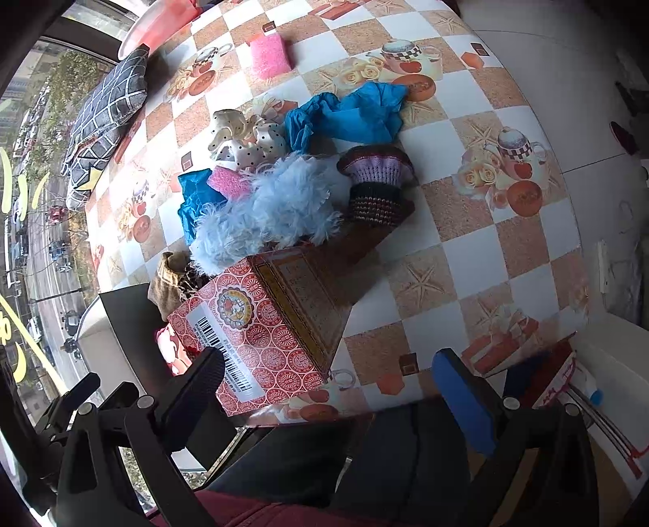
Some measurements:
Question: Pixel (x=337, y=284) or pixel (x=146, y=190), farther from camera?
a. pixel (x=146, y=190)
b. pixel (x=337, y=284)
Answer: a

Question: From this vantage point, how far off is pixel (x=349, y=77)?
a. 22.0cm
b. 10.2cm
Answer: a

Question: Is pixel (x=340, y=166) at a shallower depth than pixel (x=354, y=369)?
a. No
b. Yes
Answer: b

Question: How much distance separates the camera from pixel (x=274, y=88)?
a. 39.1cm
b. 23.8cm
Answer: b

